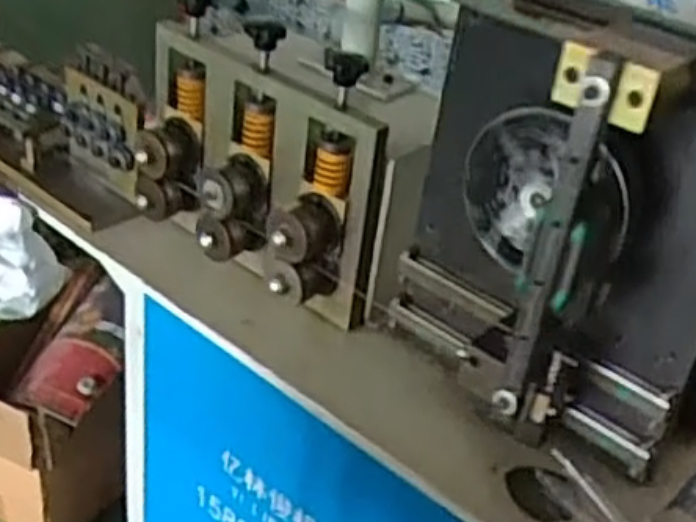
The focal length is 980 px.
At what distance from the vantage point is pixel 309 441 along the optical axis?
1.128 metres

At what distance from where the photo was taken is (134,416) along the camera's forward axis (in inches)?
56.39

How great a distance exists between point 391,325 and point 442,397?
11.6 centimetres

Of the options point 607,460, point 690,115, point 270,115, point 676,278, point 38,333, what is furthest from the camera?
point 38,333

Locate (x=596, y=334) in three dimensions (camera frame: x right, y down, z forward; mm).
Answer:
(233, 69, 932)

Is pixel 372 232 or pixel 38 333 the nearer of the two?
pixel 372 232

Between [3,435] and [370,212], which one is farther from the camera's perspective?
[3,435]

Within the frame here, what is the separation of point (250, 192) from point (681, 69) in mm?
538

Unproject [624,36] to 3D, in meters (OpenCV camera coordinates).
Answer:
(0.218, -0.177, 0.790)

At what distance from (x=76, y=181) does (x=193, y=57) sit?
0.281 m

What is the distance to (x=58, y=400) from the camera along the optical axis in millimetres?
1458

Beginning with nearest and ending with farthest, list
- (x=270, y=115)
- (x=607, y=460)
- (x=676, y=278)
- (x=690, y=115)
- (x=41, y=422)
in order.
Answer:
(x=690, y=115)
(x=676, y=278)
(x=607, y=460)
(x=270, y=115)
(x=41, y=422)

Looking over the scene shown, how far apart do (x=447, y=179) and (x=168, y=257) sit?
0.369 m

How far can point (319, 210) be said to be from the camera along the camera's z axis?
3.607 feet

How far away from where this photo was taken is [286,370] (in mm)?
1100

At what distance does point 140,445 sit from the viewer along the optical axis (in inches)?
57.28

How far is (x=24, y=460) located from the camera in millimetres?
1475

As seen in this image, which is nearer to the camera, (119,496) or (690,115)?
(690,115)

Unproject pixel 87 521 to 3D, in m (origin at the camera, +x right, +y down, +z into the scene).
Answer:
(-0.419, 0.418, 1.543)

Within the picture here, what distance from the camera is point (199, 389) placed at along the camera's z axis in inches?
49.70

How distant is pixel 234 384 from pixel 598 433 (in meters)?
0.436

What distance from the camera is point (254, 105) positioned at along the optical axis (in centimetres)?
113.2

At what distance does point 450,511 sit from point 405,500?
0.065 meters
